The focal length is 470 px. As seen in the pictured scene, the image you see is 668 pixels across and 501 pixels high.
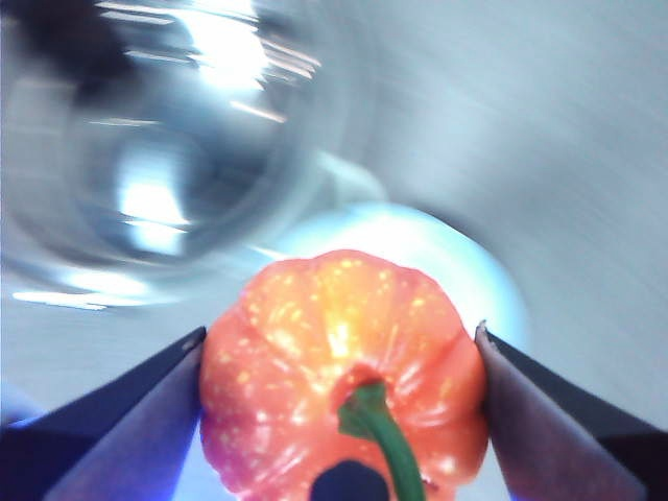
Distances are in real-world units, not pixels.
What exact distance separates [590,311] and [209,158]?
1.120ft

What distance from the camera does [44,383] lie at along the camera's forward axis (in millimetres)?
364

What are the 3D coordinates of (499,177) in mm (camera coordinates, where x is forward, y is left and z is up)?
(403, -134, 61)

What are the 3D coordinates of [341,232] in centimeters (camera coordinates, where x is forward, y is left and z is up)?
(38.9, 0.1, 1.4)

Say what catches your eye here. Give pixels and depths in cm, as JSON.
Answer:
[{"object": "orange pumpkin", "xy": [344, 365], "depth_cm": 9.5}]

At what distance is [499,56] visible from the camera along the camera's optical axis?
410 mm

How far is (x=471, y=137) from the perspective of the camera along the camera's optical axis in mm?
404

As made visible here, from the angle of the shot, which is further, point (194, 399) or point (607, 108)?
point (607, 108)

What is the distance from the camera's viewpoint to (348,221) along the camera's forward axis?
0.39m

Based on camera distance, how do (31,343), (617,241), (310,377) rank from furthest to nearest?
(617,241)
(31,343)
(310,377)

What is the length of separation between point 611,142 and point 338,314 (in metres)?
0.40

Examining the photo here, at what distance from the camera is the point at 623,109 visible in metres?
0.41

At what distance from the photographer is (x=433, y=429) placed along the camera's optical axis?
10.2 cm

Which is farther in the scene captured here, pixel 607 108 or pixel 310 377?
pixel 607 108

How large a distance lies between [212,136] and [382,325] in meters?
0.31

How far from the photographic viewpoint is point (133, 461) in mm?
84

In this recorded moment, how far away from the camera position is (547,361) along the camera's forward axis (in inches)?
15.64

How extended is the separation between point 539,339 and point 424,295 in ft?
1.08
